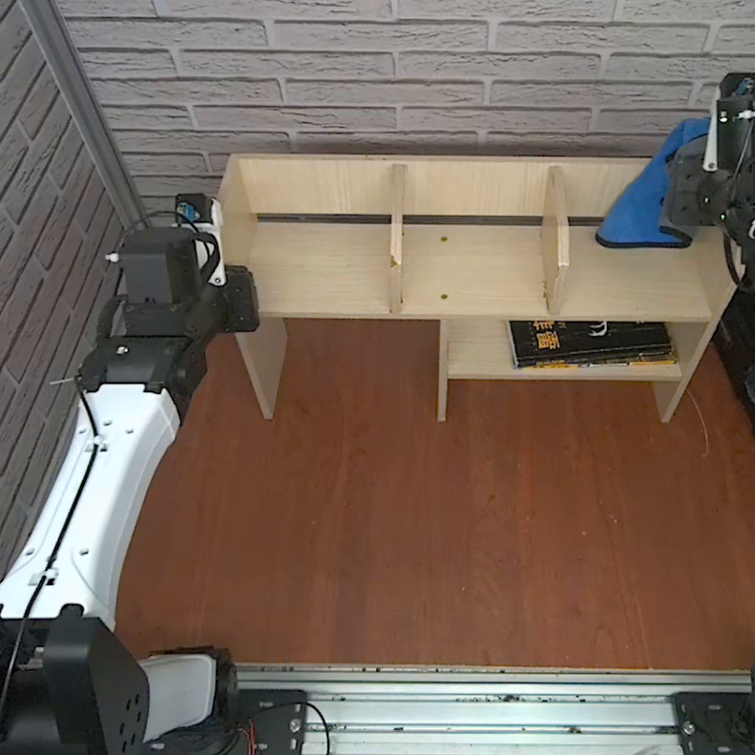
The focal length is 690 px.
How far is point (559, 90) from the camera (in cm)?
104.4
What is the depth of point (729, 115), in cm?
57.7
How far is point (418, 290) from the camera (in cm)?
83.3
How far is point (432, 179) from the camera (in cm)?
82.4
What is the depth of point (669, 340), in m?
0.92
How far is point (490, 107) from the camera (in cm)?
107.0
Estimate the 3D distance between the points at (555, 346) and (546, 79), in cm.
41.2
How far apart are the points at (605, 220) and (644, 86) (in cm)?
31.7
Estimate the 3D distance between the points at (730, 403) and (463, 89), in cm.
62.0
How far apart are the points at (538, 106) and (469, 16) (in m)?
0.18
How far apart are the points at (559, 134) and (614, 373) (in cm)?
41.6
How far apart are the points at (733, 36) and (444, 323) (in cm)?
59.5
